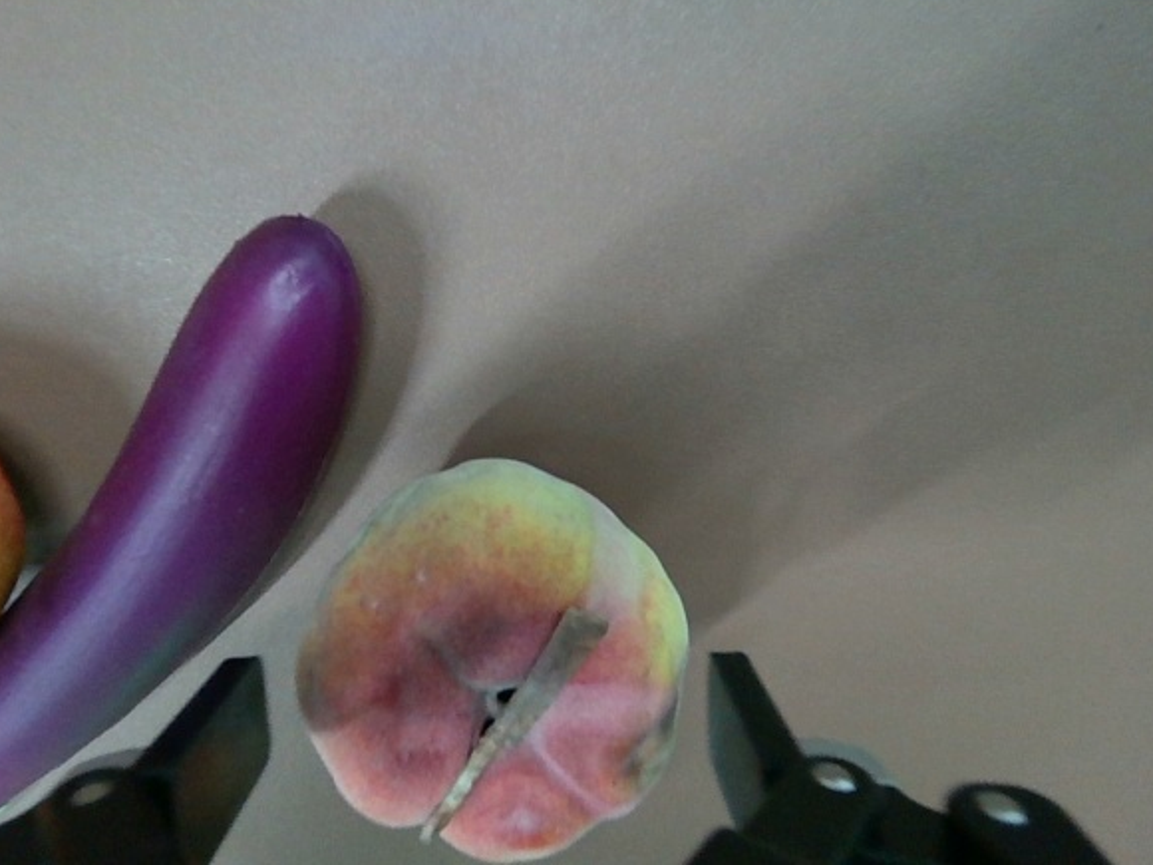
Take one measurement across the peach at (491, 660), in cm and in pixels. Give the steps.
Physical size ~ 6.7 cm
Opposite edges: (327, 591), (670, 736)
Size in the image = sqrt((670 - 327)**2 + (736 - 591)**2) = 372 px
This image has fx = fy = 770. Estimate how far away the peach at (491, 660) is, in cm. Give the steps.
Distance from the camera = focal length * physical size / size in the image = 770 * 6.7 / 372 = 13.9 cm
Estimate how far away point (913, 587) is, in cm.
19.2
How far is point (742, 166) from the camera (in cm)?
16.5
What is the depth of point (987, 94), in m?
0.159
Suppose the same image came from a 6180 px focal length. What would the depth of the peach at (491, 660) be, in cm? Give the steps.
Distance from the camera = focal length * physical size / size in the image = 6180 * 6.7 / 372 = 111.3 cm
